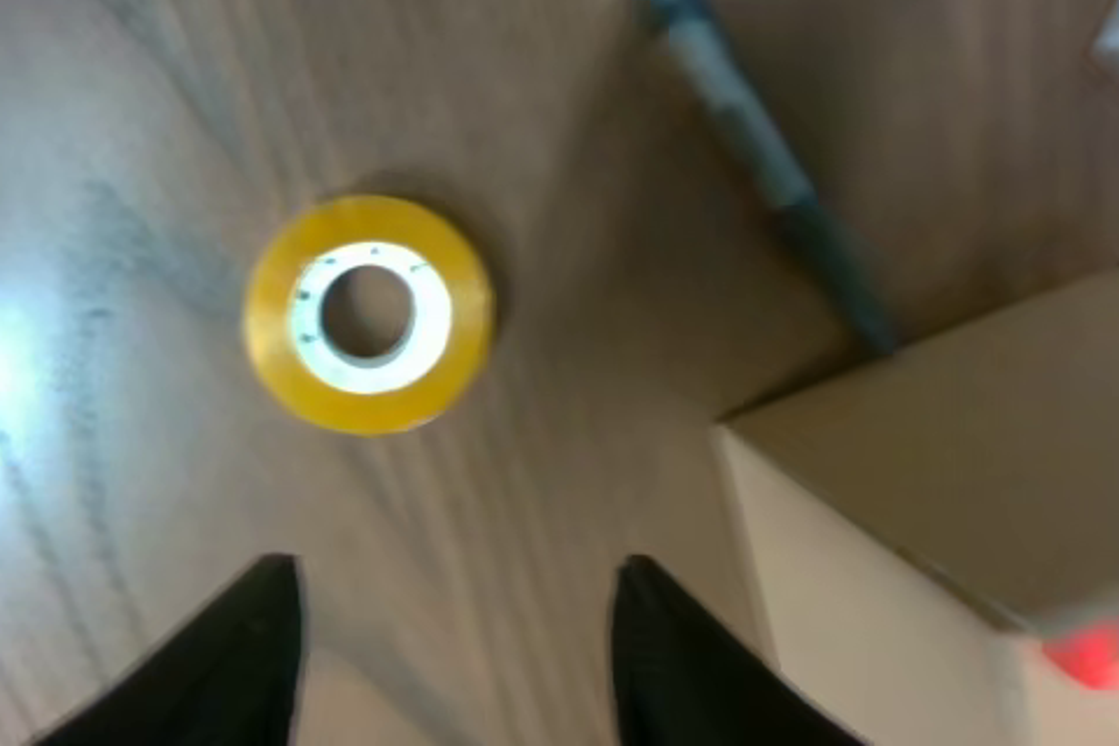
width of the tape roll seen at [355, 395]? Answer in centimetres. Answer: 5.6
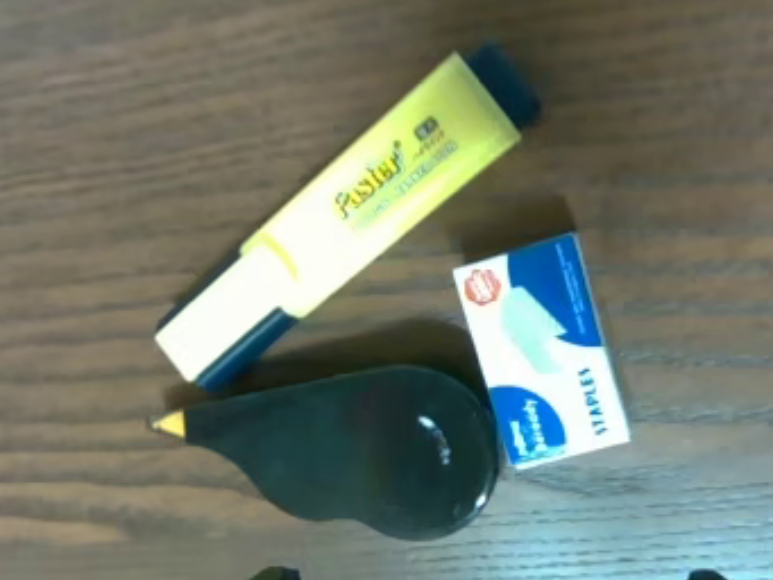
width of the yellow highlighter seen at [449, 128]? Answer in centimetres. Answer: 2.4
